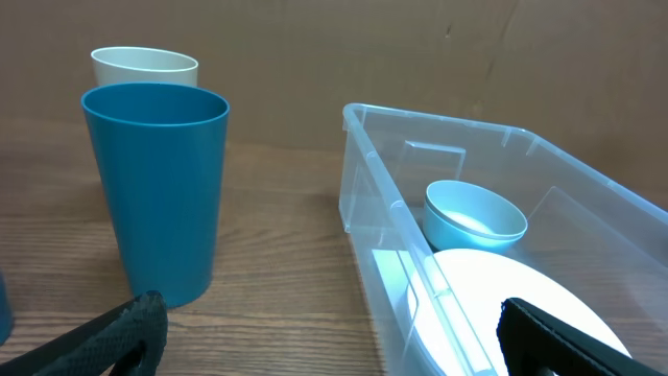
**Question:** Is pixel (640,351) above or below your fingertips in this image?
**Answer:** In the image, pixel (640,351) is below the fingertips.

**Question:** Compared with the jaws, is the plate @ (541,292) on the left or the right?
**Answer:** My answer: right.

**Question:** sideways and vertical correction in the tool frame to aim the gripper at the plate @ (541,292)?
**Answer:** It's 206 millimeters to the right and 169 millimeters down in the gripper's frame.

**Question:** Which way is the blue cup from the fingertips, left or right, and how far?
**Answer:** From here, 114 millimeters to the left.

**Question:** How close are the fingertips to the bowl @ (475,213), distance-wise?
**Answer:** Distance is 408 millimeters.

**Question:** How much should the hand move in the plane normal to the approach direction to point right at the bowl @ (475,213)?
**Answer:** In the gripper frame, pointing the fingers straight at the bowl @ (475,213) calls for a shift of 188 millimeters to the right and 159 millimeters down.

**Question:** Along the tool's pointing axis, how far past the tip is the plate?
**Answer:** 186 millimeters ahead.

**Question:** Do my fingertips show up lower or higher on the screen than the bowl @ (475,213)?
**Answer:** The fingertips are lower in the 2D image.

